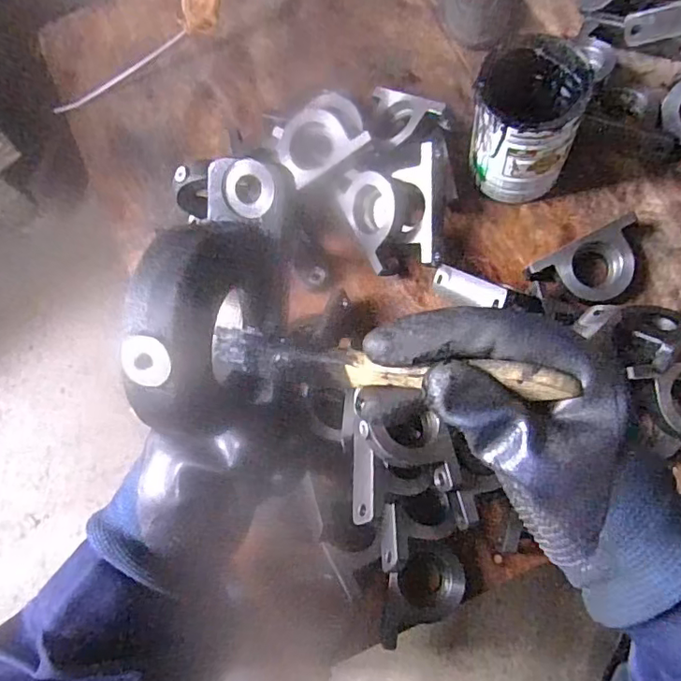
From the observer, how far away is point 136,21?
3.097 feet

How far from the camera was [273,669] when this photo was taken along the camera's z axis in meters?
0.613

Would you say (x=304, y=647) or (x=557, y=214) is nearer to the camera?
(x=304, y=647)

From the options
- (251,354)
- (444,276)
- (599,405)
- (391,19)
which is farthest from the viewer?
(391,19)

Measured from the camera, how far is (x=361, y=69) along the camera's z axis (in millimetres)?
866

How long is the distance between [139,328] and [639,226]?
696 millimetres

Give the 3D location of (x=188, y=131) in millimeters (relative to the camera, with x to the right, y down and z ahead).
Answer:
(-228, -313, 881)

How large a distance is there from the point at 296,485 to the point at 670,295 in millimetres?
524

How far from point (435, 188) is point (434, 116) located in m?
0.093

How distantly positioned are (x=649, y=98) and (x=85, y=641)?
858 mm

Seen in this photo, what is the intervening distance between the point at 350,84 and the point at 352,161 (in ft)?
0.624

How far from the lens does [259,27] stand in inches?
35.52

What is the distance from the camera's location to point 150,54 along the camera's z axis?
0.921 meters

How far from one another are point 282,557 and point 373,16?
2.636 ft

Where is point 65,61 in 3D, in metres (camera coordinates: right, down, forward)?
(-0.428, -0.434, 0.933)

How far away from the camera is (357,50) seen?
877mm

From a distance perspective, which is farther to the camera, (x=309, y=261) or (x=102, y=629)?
(x=309, y=261)

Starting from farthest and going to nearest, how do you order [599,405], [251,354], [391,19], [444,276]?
[391,19] > [444,276] > [251,354] > [599,405]

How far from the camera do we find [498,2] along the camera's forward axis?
80.4 centimetres

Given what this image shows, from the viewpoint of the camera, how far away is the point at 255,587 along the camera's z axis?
2.100 feet

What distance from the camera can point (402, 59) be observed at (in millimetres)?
860

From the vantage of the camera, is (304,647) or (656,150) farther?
(656,150)

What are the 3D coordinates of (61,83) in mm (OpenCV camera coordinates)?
(-429, -393, 917)
